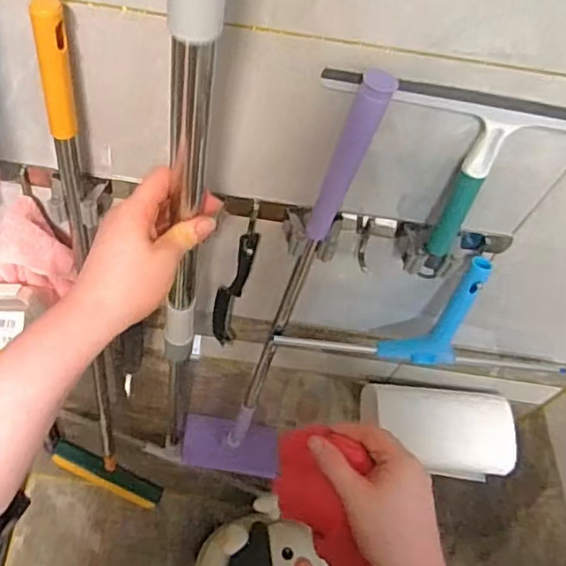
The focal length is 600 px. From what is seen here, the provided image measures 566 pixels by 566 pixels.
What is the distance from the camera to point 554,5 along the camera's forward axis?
1.268 ft

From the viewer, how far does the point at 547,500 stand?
891mm

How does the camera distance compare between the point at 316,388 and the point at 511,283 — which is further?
the point at 316,388

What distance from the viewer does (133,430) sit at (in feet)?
3.66

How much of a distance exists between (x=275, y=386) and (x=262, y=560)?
49.4 cm

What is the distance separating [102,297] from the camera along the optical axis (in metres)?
0.38

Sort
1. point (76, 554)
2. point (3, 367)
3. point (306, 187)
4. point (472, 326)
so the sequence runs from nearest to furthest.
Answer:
point (3, 367) → point (306, 187) → point (472, 326) → point (76, 554)

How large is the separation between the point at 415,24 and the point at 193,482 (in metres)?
1.26

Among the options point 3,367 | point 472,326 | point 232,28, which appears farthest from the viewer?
point 472,326

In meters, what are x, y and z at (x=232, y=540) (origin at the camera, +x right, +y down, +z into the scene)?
(-0.113, 0.530, 1.297)

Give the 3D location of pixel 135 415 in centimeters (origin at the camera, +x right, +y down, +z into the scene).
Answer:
(-27.0, 23.7, 107.6)

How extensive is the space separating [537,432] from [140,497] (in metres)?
0.70

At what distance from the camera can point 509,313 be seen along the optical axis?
2.408 feet

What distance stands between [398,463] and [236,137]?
28.3 centimetres

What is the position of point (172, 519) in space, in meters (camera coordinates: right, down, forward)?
(-0.267, 0.547, 1.427)

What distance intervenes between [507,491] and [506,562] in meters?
0.10

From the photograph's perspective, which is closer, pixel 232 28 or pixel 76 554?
pixel 232 28

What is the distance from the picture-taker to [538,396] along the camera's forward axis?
0.90 meters

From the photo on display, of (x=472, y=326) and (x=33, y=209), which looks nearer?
(x=33, y=209)

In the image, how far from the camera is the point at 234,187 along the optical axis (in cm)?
53.4

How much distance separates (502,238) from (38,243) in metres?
0.44

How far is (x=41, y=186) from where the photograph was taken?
1.799 ft

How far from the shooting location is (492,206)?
580 millimetres
